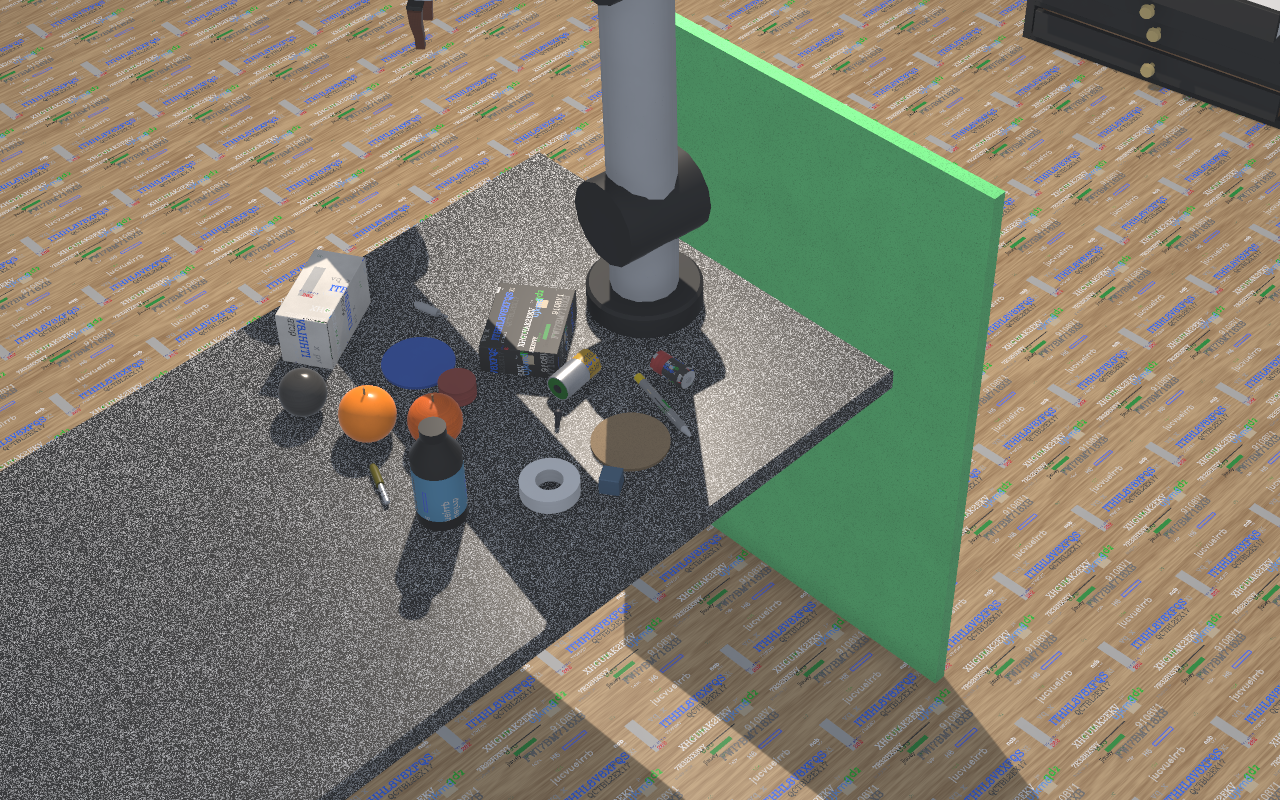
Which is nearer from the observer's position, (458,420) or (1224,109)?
(458,420)

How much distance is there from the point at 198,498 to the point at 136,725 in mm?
317

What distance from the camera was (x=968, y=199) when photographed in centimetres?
248.9

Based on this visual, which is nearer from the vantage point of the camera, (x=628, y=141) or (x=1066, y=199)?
(x=628, y=141)

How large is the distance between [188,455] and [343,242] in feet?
4.71

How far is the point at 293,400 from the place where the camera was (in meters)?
2.43

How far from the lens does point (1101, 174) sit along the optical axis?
3924mm

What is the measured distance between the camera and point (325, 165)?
3.99 meters

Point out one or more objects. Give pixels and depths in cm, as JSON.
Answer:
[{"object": "coaster", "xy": [417, 362], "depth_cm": 252.7}, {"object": "ball", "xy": [302, 392], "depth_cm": 242.9}]

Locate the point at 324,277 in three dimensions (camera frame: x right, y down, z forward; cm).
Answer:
(-37.7, -14.6, 253.6)

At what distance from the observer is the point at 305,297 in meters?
2.51

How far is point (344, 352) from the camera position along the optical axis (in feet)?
8.36

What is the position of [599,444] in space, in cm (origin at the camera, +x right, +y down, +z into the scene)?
(-4.6, 5.1, 242.1)

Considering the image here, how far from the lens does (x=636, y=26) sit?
2286mm

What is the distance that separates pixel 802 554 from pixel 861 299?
55.2 cm

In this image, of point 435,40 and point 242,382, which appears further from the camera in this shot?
point 435,40

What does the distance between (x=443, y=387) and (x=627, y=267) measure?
0.860 ft

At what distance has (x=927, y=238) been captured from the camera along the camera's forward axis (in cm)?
257.8
